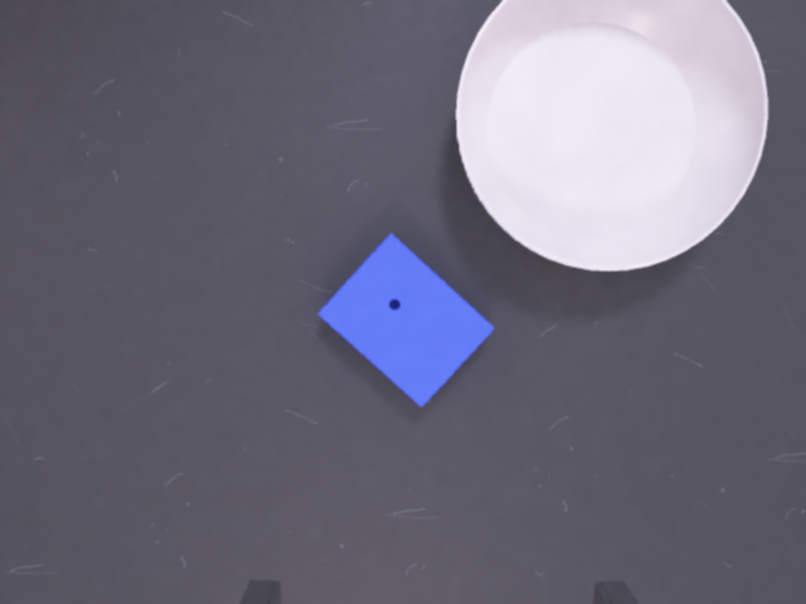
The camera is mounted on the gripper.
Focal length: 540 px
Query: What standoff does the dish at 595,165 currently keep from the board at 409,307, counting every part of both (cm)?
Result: around 3.6 cm
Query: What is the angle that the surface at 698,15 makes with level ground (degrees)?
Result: around 62 deg
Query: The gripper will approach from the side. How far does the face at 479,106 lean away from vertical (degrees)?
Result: around 46 deg
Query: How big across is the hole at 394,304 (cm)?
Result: around 0.6 cm
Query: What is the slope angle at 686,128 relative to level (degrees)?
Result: around 0 deg
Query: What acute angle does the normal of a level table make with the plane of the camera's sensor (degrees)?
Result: around 87 deg
